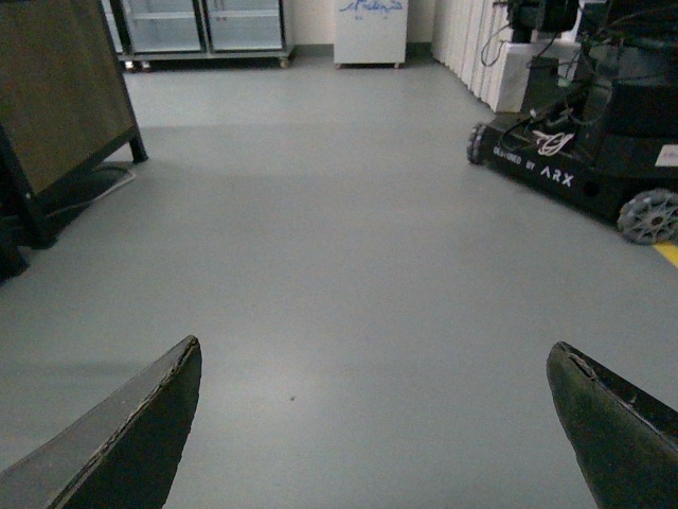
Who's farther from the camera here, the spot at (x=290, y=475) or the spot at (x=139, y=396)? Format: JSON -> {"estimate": "spot at (x=290, y=475)"}
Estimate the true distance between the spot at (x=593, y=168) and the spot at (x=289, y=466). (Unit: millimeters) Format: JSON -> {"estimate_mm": 946}
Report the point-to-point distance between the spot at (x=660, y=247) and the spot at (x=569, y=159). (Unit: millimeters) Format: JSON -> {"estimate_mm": 317}
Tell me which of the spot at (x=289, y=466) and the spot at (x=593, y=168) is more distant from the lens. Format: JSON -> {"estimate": "spot at (x=593, y=168)"}
